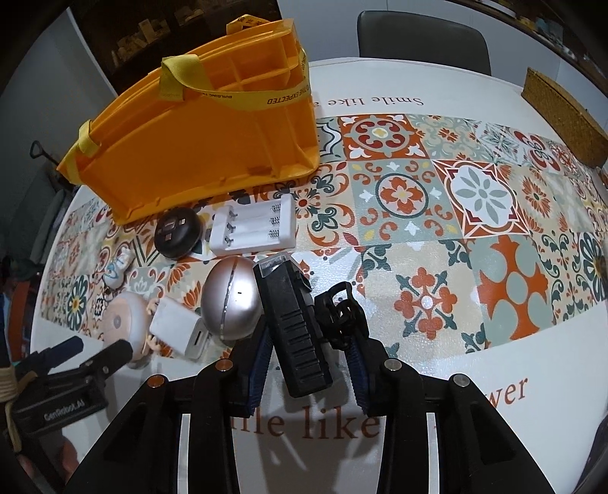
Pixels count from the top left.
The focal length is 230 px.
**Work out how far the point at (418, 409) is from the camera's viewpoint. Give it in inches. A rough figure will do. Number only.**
2

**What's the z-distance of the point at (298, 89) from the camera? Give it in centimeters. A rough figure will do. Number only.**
15

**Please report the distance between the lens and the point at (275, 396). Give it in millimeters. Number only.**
145

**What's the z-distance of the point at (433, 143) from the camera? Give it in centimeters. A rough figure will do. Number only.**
22

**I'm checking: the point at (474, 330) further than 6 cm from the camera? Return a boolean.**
true

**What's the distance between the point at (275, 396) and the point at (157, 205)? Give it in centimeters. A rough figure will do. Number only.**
24

